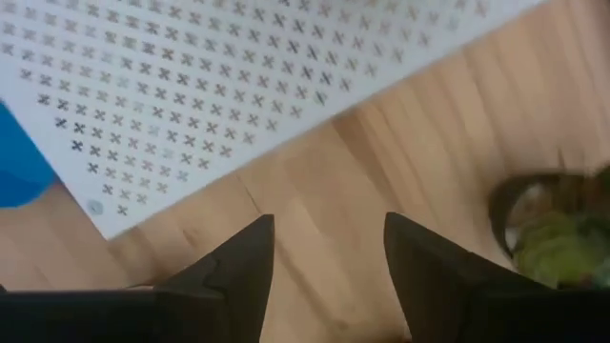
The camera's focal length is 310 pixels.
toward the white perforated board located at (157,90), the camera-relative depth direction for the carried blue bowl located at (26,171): closer
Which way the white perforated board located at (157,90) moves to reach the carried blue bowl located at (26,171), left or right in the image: left.
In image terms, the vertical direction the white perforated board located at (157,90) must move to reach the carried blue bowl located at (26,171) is down.
